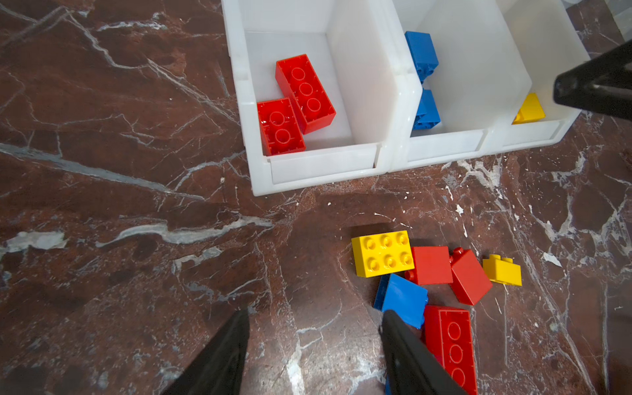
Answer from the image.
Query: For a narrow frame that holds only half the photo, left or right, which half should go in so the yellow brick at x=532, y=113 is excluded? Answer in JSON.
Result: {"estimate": "left"}
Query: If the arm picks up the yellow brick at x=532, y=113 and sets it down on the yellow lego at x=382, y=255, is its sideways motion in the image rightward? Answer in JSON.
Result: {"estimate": "no"}
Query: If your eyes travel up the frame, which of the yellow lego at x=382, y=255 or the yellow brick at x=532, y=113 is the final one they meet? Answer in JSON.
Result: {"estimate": "the yellow brick"}
